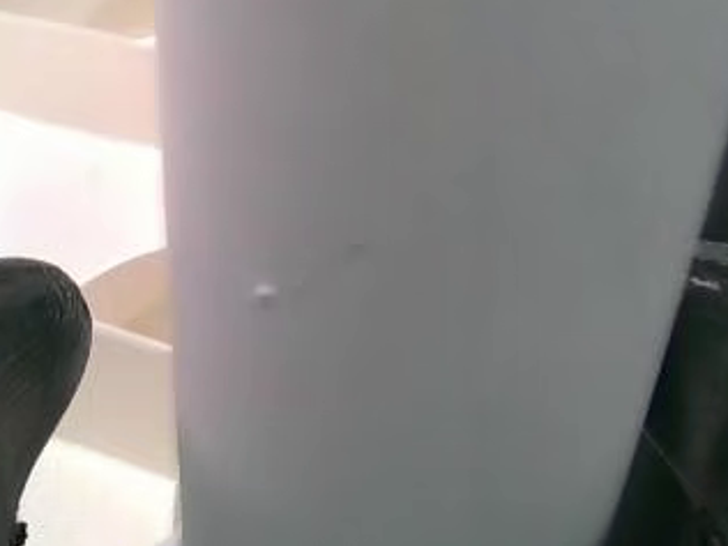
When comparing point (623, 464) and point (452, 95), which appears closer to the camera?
point (452, 95)

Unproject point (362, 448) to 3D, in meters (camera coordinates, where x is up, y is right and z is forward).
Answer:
(-0.013, 0.000, 0.069)

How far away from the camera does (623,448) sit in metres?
0.080

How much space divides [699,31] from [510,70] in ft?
0.041

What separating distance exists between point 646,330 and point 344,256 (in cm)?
2.5

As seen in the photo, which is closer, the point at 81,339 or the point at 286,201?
the point at 286,201

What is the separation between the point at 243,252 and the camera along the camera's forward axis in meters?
0.065

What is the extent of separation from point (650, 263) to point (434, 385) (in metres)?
0.017

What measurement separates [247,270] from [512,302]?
0.018 metres

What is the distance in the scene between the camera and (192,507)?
0.084m

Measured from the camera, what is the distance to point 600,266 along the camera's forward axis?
0.213 ft

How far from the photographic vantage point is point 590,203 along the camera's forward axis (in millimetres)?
62

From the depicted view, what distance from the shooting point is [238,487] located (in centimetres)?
7.6

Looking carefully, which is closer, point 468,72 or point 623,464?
point 468,72

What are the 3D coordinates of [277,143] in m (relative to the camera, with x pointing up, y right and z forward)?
(0.009, -0.006, 0.061)

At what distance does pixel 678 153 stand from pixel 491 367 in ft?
0.062

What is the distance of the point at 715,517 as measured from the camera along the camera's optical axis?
7.6cm

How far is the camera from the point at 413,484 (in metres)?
0.070

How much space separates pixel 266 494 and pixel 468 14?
0.131 ft

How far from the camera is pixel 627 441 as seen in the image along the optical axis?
0.080 metres

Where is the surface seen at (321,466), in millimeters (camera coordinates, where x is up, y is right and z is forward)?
(-14, -3, 70)
